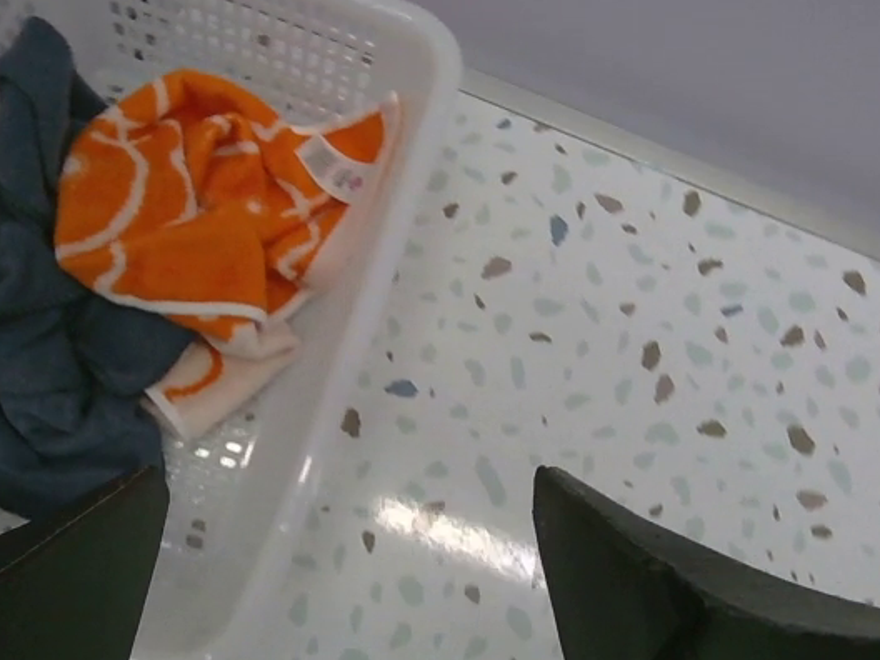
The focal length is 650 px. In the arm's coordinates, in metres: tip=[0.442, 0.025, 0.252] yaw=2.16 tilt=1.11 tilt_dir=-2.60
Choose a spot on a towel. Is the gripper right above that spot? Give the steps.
Towel: at (10, 369)
Going straight down, the gripper lands at: (322, 522)
Gap right in the image ≈ -0.162 m
Gap up in the image ≈ 0.072 m
Image right, in the arm's axes = (cos(yaw), sin(yaw)) = (cos(2.16), sin(2.16)) = (-0.556, 0.831)
Image up, in the arm's axes = (-sin(yaw), cos(yaw)) = (-0.831, -0.556)
Move = gap right · image right + gap up · image up = -0.162 · (-0.556, 0.831) + 0.072 · (-0.831, -0.556) = (0.030, -0.175) m
Target = tip + move = (0.442, 0.025) + (0.030, -0.175) = (0.472, -0.150) m
Distance to move = √(0.030² + (-0.175)²) = 0.178 m
Lined up (within 0.02 m)? 0.178 ≥ 0.02, so no
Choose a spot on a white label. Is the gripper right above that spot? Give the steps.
White label: at (335, 172)
Going straight down, the gripper lands at: (322, 522)
Gap right in the image ≈ 0.002 m
Gap up in the image ≈ 0.201 m
Image right, in the arm's axes = (cos(yaw), sin(yaw)) = (cos(2.16), sin(2.16)) = (-0.556, 0.831)
Image up, in the arm's axes = (-sin(yaw), cos(yaw)) = (-0.831, -0.556)
Move = gap right · image right + gap up · image up = 0.002 · (-0.556, 0.831) + 0.201 · (-0.831, -0.556) = (-0.168, -0.110) m
Target = tip + move = (0.442, 0.025) + (-0.168, -0.110) = (0.274, -0.085) m
Distance to move = √((-0.168)² + (-0.110)²) = 0.201 m
Lined up (within 0.02 m)? 0.201 ≥ 0.02, so no
